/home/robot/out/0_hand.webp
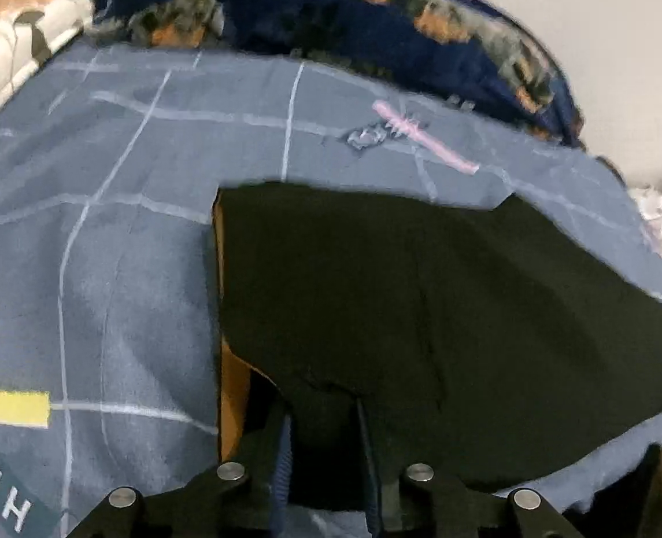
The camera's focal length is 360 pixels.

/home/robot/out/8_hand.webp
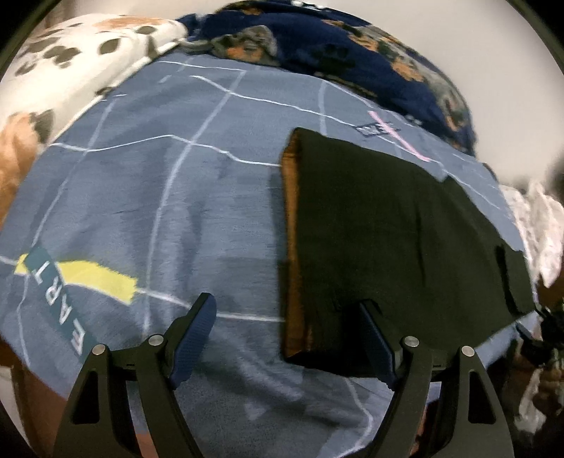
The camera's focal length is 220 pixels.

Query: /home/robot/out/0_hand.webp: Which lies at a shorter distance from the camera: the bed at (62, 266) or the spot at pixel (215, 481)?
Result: spot at pixel (215, 481)
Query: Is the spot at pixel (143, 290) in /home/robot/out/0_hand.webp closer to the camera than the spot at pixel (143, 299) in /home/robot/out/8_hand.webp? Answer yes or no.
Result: no
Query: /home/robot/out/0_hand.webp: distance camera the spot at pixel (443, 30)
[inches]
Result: 14.7
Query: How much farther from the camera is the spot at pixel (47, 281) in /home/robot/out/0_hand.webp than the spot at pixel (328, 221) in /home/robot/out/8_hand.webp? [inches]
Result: 0.9
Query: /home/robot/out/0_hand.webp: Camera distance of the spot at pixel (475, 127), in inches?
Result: 16.9
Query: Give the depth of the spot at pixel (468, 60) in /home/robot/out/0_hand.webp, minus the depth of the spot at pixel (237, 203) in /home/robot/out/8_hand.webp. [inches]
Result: 9.5
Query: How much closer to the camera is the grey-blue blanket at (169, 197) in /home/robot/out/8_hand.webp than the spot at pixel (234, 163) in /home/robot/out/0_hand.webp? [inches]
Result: 4.5
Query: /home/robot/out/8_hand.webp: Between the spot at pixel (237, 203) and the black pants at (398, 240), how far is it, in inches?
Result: 4.5
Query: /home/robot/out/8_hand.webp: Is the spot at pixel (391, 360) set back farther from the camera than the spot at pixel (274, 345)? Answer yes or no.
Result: no
